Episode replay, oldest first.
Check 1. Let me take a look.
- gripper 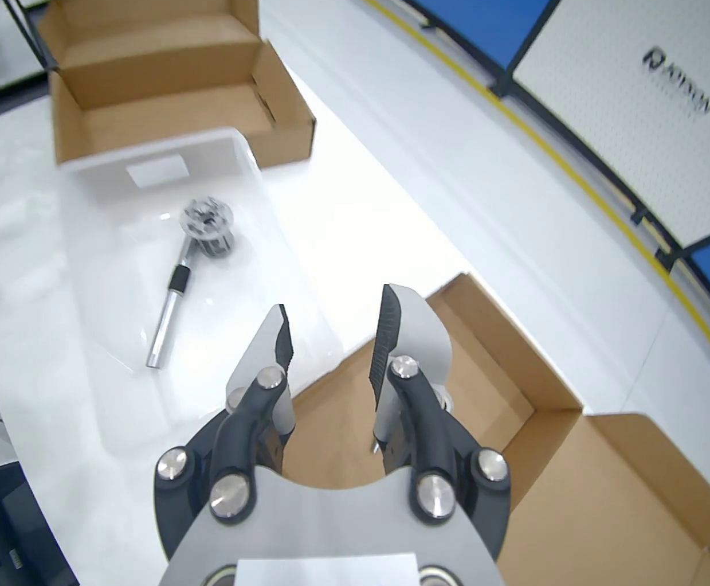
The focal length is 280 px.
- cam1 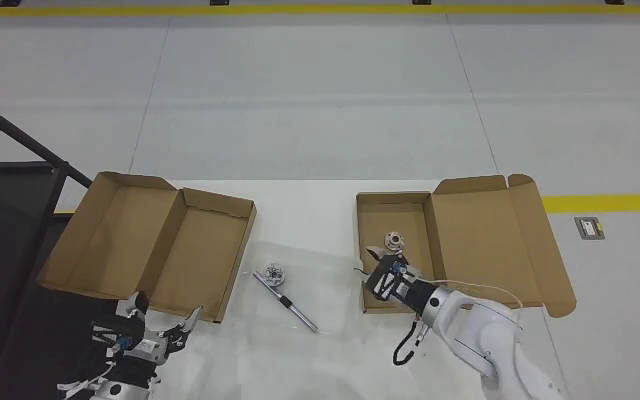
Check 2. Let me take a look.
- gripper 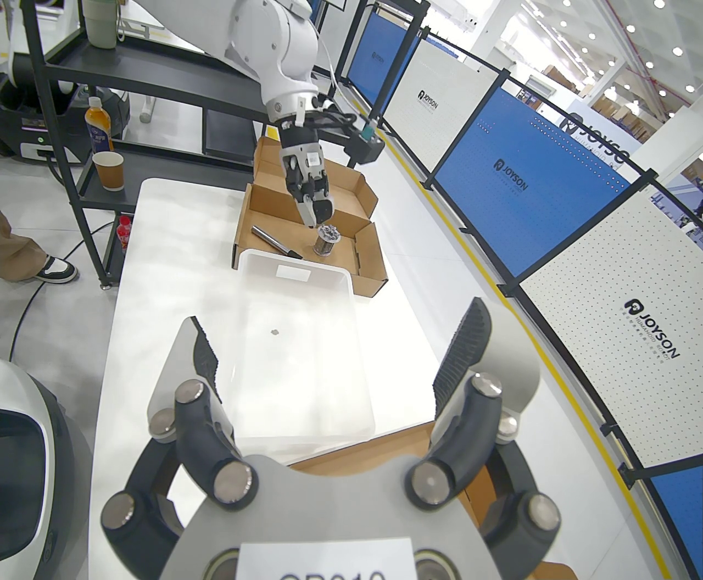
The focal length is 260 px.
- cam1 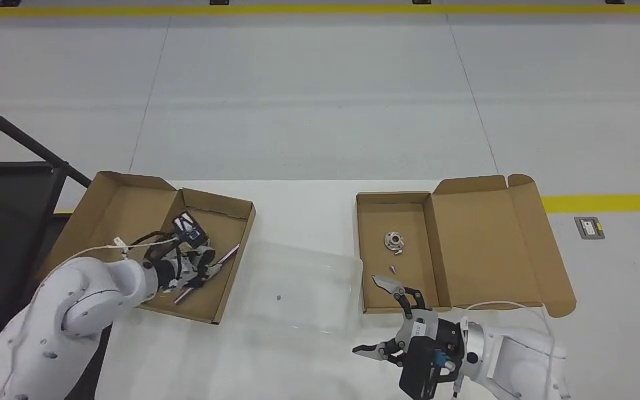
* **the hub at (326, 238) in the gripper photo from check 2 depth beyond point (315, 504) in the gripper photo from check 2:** 0.51m.
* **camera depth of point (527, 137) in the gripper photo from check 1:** 1.52m.
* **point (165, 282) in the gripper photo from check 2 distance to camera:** 0.43m.
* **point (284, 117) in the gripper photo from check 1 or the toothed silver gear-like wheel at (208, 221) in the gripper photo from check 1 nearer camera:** The toothed silver gear-like wheel at (208, 221) in the gripper photo from check 1.
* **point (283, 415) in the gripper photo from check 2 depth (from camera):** 0.38m.
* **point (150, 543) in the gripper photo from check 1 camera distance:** 0.23m.
